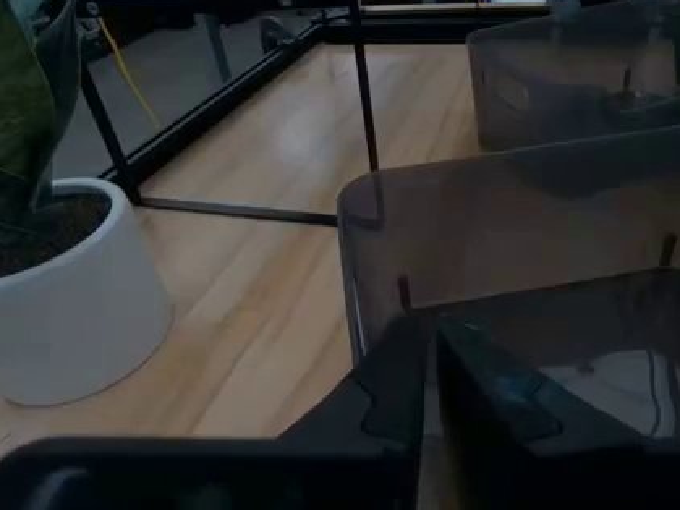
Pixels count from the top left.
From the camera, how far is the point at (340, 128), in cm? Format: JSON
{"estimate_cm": 48.5}
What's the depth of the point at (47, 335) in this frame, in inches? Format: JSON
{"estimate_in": 9.7}
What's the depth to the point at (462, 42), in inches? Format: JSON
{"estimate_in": 25.6}
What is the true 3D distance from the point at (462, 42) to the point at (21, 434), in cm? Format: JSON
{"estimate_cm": 60.8}
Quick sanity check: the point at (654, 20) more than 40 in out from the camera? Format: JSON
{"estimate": false}
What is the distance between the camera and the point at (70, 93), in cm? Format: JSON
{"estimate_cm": 23.8}
